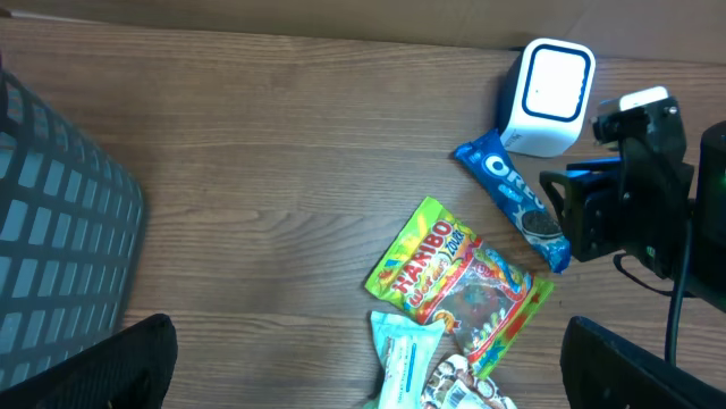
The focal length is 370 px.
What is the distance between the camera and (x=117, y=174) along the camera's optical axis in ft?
1.20

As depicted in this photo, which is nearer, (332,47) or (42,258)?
(42,258)

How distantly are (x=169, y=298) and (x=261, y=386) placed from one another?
0.490ft

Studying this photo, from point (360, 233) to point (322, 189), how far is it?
7.4 cm

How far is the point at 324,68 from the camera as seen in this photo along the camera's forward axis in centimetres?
51.2

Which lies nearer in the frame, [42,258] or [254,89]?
[42,258]

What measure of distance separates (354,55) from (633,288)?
1.581ft

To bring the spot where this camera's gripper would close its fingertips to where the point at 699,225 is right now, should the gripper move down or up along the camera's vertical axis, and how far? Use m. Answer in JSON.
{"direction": "up", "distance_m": 0.021}

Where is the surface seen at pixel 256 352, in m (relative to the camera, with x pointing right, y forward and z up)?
(-0.125, 0.425, -0.170)

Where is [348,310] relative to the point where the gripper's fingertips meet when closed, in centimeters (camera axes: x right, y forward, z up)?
(-1.9, 34.6, -9.2)

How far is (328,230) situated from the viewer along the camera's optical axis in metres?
0.46

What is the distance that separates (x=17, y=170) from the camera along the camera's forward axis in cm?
23.2

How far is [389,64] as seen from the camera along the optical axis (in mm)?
519

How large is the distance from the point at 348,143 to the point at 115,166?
0.865 feet

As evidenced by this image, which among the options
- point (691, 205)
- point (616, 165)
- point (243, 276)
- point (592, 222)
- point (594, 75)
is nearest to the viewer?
point (691, 205)

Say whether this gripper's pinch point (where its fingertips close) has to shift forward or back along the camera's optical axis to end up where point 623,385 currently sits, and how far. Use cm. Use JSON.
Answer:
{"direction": "back", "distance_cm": 2.7}

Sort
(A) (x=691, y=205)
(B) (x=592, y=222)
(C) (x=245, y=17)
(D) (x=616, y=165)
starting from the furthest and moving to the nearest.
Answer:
(C) (x=245, y=17), (D) (x=616, y=165), (B) (x=592, y=222), (A) (x=691, y=205)

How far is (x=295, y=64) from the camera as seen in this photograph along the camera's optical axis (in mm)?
511

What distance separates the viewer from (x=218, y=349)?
423 mm

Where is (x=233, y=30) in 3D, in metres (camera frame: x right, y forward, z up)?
(-0.186, 0.514, 0.246)

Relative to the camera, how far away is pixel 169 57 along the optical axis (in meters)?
0.50

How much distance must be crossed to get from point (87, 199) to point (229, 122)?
21.3 centimetres

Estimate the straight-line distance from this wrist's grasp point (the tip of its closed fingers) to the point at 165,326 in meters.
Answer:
0.05

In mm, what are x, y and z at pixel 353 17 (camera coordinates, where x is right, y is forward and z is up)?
(-16, 489, 251)

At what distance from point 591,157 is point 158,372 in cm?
56.0

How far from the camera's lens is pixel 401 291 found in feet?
1.43
